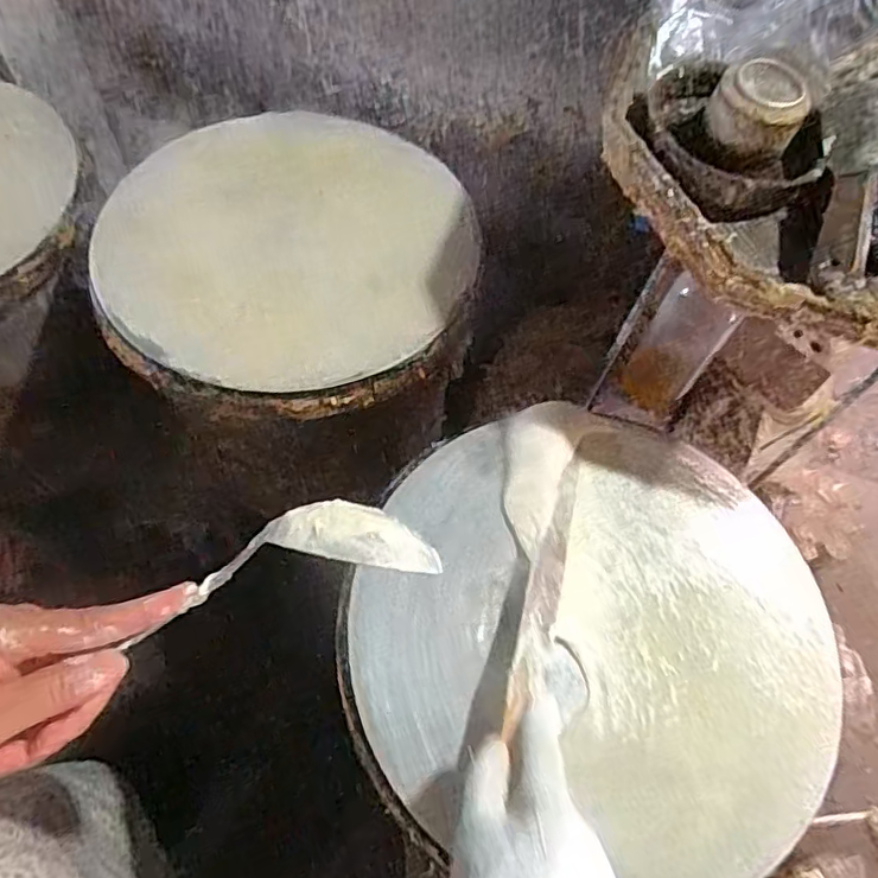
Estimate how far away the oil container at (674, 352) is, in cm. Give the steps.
Edge pixels: (693, 277), (595, 412)
Physical size ≈ 18.5 cm
Size in the image = √((693 − 595)² + (412 − 277)²) = 167 px
Focal length ≈ 670 px
Distance from the camera = focal length × physical size ÷ size in the image = 670 × 18.5 ÷ 167 = 74.2 cm
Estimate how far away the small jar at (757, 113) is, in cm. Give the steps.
Edge pixels: (756, 57), (756, 169)
Physical size ≈ 8.2 cm
Size in the image = 169 − 57 = 112 px
Distance from the camera = focal length × physical size ÷ size in the image = 670 × 8.2 ÷ 112 = 49.1 cm
